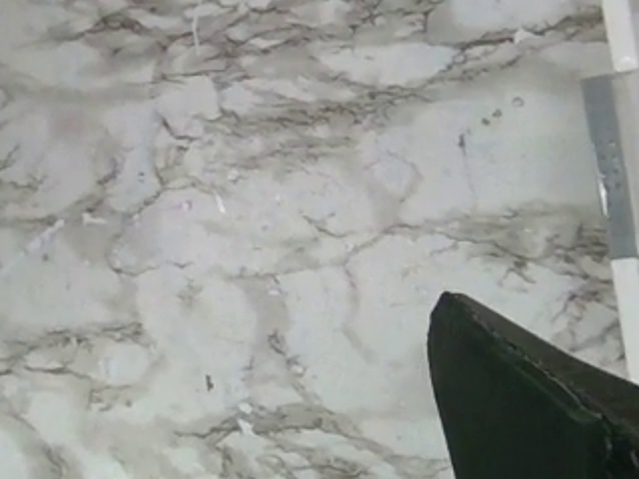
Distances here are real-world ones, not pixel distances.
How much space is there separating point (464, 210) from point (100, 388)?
0.784 feet

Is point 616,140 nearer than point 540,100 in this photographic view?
Yes

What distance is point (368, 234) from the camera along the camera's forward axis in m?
0.489

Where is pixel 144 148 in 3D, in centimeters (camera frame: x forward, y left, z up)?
(53.5, 11.1, 5.7)

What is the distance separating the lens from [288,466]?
0.483m

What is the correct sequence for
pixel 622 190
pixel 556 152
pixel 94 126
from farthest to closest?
1. pixel 94 126
2. pixel 556 152
3. pixel 622 190

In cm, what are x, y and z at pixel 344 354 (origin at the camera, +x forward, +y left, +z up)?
(48.3, -1.2, -6.2)

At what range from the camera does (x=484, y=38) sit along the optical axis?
48.7 centimetres

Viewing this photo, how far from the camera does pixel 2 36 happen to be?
22.73 inches

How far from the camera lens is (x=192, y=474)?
1.629 feet

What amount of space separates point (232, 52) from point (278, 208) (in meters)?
0.103

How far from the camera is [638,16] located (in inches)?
18.39

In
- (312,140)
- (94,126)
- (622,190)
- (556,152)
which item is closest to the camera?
(622,190)

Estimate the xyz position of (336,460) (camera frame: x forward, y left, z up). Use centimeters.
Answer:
(47.7, -0.7, -11.9)

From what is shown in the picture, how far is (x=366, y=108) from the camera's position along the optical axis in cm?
50.0

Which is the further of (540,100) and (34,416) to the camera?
(34,416)

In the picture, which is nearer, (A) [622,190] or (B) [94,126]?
(A) [622,190]

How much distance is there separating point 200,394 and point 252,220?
0.346 feet

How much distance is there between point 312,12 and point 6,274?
0.258 m

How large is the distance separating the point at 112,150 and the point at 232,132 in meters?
0.082

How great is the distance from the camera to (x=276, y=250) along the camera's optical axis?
50.2 centimetres

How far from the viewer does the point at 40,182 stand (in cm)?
55.3

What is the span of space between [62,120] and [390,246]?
234mm
